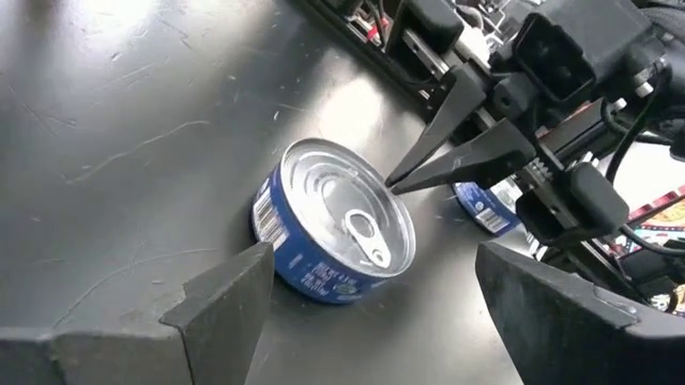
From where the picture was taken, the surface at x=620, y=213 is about 0.189 m away.
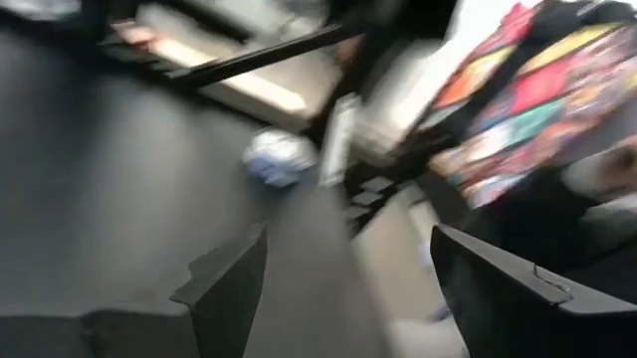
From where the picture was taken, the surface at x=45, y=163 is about 0.270 m away.
